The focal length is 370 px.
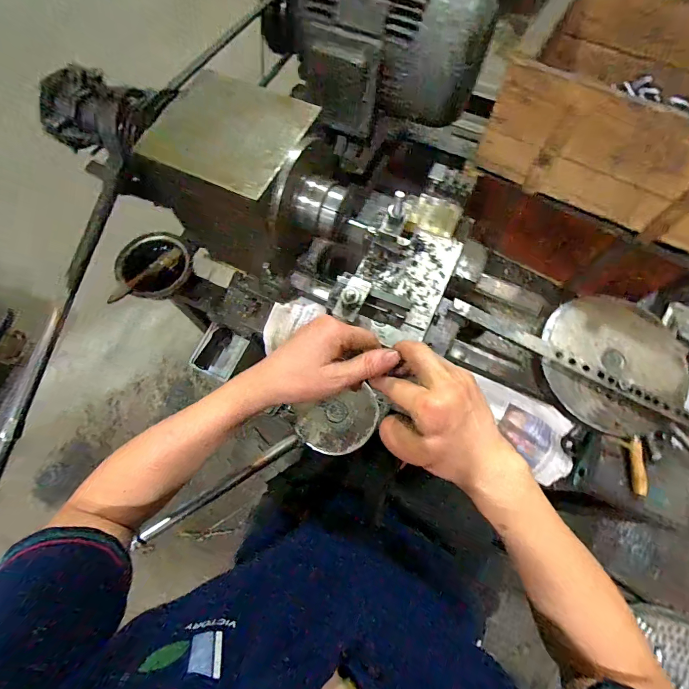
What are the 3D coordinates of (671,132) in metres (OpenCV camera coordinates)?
(0.357, -0.231, 0.403)

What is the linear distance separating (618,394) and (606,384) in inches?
0.88

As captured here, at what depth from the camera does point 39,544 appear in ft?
0.873

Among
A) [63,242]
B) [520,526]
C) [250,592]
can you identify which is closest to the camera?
[520,526]

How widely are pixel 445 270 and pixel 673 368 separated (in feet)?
1.092

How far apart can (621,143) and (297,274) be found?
1.449 feet

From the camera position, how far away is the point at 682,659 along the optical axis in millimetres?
546

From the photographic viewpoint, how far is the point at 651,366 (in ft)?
1.627

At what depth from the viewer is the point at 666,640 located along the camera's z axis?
0.553 meters

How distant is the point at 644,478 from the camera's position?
0.564 metres

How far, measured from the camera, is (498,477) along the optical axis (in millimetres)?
282

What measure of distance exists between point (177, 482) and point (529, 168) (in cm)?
58.9

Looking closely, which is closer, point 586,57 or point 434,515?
point 434,515

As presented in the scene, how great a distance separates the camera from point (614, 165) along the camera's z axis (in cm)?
46.2

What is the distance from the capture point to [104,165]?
53.1 cm

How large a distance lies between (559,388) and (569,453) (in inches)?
6.53

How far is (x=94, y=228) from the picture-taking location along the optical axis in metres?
0.505

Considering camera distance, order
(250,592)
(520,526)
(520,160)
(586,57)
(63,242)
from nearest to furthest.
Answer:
(520,526) → (250,592) → (63,242) → (520,160) → (586,57)

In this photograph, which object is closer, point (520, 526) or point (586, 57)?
point (520, 526)

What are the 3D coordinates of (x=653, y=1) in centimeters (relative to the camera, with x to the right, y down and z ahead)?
(42.5, -47.1, 50.8)

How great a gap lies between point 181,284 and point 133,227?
0.122 metres

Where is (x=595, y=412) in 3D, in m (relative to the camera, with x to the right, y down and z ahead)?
(0.324, 0.088, 0.476)

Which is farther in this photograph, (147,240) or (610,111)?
(147,240)
